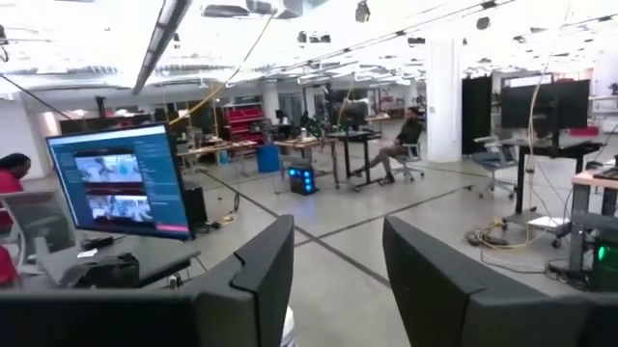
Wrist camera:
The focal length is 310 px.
<question>camera to the surface at <159, 26> distance pls
Give it in meters. Leave out the unit.</question>
<answer>2.96</answer>
<question>Guess how far the surface at <80, 216> is from the lens. Give it in meters. Leave out the unit.</question>
<answer>1.36</answer>
<question>Camera-to-surface at <154, 46> range (meters)? Leave out the unit.</question>
<answer>3.51</answer>
